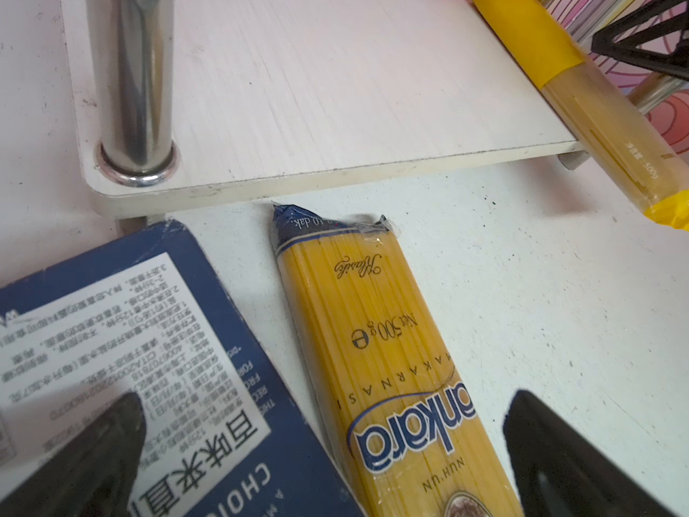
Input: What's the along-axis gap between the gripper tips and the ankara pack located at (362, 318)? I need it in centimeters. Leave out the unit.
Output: 9.1
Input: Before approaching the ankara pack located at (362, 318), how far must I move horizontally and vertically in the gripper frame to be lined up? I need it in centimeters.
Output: right: 2.2, down: 5.2
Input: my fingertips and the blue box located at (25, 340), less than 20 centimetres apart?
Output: yes
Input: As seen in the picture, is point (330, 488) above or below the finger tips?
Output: below
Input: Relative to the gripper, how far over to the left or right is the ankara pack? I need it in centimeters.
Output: right: 2.2
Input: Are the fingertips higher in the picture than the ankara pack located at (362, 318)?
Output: no
